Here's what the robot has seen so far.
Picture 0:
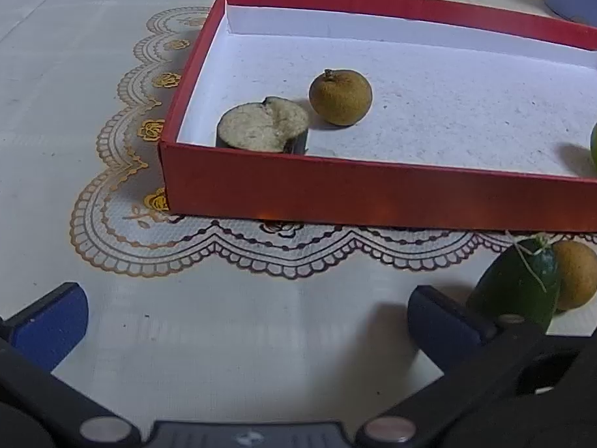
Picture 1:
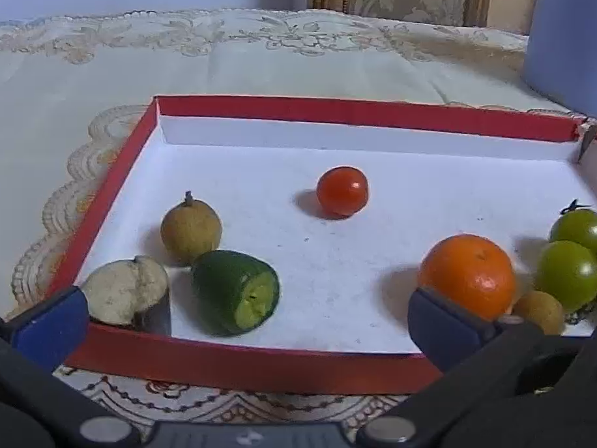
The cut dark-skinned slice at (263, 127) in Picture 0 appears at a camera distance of 6.8 inches.
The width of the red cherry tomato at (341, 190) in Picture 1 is 1.1 inches.
